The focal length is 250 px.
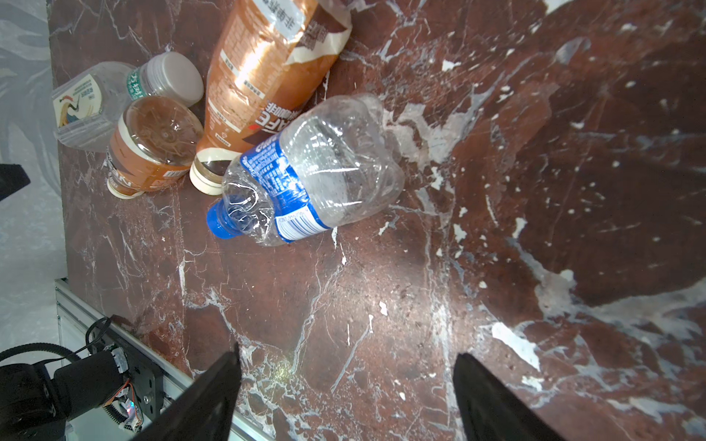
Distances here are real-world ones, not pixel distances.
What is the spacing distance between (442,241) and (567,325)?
6.8cm

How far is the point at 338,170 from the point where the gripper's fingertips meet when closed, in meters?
0.080

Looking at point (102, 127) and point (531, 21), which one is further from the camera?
point (102, 127)

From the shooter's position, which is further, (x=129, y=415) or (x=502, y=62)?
(x=129, y=415)

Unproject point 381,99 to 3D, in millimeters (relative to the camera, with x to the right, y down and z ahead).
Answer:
(24, -73, 157)

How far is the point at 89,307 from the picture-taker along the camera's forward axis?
1.425ft

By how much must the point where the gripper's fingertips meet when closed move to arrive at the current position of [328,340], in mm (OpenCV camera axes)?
(-11, 35, 98)

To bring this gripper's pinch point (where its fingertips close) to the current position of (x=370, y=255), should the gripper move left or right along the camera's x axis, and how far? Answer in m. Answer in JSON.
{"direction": "right", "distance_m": 0.019}

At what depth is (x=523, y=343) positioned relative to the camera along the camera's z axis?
131 mm

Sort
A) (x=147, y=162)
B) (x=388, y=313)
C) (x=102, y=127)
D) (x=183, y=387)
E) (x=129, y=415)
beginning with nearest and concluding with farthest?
(x=388, y=313), (x=147, y=162), (x=102, y=127), (x=183, y=387), (x=129, y=415)

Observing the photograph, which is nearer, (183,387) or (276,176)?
(276,176)

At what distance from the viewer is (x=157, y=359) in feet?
1.076

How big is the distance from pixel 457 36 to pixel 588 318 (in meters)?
0.148

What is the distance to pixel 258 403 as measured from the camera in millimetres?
237

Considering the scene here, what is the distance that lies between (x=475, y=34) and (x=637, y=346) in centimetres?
15.8

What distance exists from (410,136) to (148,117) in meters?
0.198

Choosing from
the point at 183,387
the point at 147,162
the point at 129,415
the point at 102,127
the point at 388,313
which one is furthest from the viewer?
the point at 129,415

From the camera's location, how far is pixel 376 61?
0.156 metres

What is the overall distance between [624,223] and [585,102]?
0.054 metres

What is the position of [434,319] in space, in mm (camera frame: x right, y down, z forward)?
(55, 56, 152)

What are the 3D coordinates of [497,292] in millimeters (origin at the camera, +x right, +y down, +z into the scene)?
(83, 36, 135)

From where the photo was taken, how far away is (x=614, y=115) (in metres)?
0.108

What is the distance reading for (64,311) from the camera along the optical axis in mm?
504

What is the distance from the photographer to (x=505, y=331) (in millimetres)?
134

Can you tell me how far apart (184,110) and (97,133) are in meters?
0.109

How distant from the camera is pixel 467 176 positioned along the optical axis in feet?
0.450

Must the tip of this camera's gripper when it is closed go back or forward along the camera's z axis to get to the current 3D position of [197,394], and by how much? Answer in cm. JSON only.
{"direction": "back", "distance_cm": 2.3}
